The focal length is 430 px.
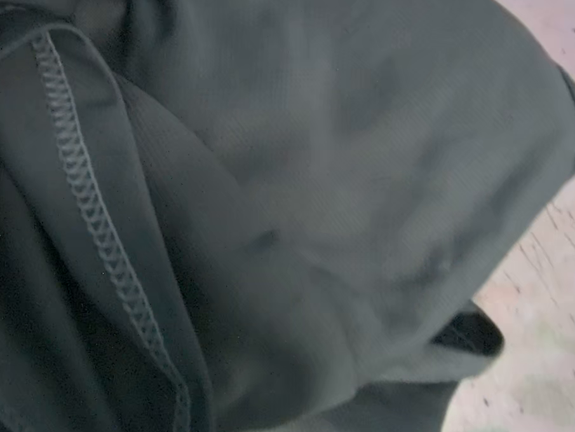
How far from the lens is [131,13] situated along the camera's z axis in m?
0.115

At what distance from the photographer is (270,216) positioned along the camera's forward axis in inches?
4.77

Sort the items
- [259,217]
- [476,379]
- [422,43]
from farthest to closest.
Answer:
[476,379]
[422,43]
[259,217]

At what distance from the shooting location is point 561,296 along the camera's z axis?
0.625 feet

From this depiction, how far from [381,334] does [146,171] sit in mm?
77

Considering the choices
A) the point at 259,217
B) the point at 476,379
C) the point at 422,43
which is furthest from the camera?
the point at 476,379

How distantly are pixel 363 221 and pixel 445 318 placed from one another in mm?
36

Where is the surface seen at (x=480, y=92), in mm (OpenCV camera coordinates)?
(55, -34, 144)

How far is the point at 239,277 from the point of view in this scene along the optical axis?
11.0 centimetres

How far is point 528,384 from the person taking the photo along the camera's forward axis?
0.184m

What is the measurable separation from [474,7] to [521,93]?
0.028 metres

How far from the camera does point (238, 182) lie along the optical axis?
0.119 m

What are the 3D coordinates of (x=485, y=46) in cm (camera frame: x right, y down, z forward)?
(5.7, -4.8, 14.6)

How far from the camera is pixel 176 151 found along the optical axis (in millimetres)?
110

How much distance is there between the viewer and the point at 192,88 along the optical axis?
116mm

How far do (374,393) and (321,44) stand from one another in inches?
4.08

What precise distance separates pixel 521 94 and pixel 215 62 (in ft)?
0.307

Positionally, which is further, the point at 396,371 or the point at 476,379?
the point at 476,379

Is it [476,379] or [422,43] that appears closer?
[422,43]

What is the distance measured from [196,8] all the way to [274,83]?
3.0 centimetres

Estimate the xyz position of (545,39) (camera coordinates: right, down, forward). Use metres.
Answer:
(0.097, -0.065, 0.195)

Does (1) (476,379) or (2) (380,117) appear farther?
(1) (476,379)

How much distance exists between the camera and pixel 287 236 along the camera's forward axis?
121 millimetres
